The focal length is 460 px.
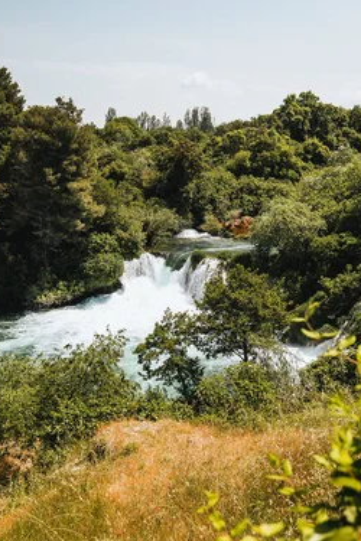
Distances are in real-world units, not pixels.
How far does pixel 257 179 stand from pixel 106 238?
60.4ft

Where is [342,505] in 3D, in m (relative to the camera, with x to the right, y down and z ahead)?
(0.45, 0.65, 1.23)

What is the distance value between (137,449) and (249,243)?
23.5 m

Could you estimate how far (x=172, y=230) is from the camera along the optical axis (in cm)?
3490

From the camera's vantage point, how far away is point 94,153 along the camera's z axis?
1089 inches

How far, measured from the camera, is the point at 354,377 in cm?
1163

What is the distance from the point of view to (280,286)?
1941 cm

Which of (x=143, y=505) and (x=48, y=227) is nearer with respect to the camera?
(x=143, y=505)

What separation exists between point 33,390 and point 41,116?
18.4 meters

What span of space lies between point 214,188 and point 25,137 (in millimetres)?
17710

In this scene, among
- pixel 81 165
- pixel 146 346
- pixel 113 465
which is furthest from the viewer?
pixel 81 165

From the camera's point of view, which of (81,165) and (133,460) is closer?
(133,460)

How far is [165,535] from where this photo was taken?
358 cm

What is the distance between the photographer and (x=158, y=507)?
4324 millimetres

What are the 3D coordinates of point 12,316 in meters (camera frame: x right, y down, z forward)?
(-8.99, 2.50, 24.50)

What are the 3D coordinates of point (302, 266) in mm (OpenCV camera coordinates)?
(5342, -150, 20385)

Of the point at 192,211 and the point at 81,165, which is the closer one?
the point at 81,165

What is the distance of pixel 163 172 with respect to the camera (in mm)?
41546

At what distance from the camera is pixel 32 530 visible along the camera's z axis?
4242 millimetres

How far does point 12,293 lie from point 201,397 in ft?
58.3

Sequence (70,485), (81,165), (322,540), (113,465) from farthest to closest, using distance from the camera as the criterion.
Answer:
(81,165) → (113,465) → (70,485) → (322,540)

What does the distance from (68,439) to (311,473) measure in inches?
269

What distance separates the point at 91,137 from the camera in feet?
88.1
